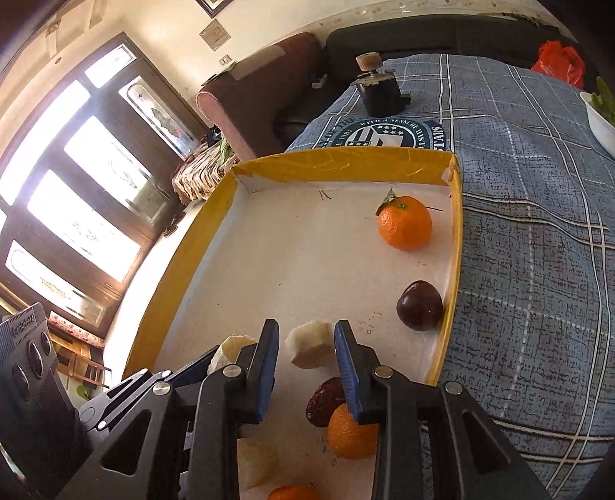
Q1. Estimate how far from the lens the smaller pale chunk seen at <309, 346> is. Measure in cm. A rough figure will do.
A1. Approximately 12cm

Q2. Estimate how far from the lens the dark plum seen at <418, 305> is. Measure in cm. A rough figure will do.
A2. Approximately 11cm

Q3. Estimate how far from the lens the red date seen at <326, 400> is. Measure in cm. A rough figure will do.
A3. Approximately 11cm

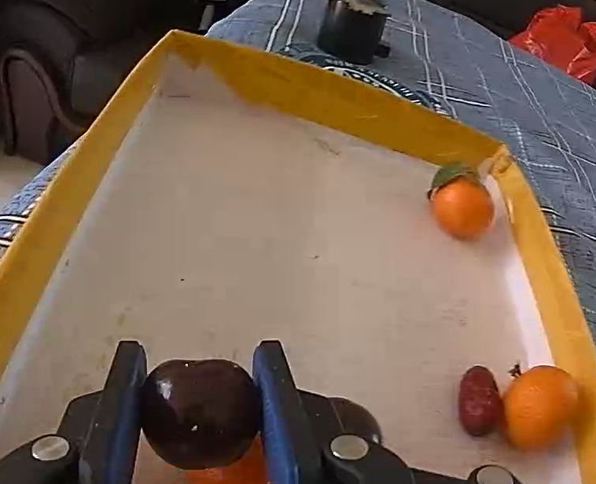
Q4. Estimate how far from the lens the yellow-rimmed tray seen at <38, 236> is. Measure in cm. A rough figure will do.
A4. Approximately 14cm

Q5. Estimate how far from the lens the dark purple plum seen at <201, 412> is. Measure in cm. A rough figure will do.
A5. Approximately 10cm

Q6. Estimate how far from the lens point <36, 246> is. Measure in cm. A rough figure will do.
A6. Approximately 14cm

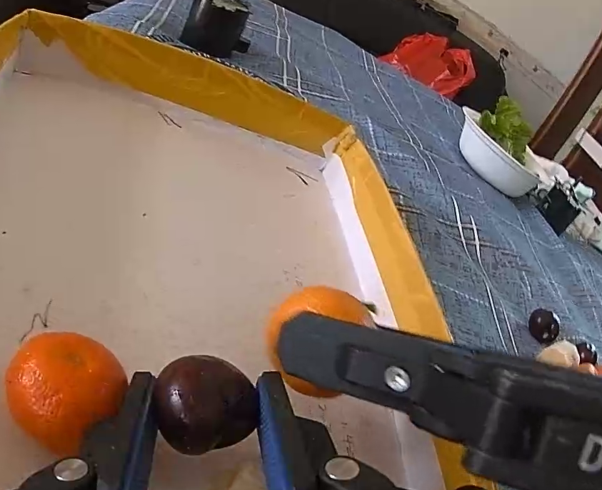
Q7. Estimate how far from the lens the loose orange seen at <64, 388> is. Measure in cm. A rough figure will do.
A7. Approximately 9cm

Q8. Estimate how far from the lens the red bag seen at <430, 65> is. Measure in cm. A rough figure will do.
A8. Approximately 114cm

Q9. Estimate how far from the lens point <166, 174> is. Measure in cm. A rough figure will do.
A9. Approximately 22cm

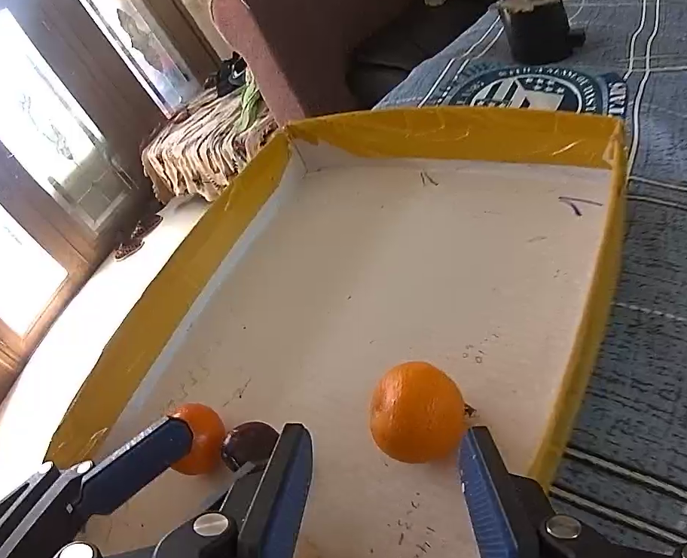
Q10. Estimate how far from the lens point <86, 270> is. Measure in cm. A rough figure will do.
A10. Approximately 271cm

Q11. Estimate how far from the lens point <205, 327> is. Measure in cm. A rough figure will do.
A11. Approximately 28cm

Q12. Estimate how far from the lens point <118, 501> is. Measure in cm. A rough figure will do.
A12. Approximately 15cm

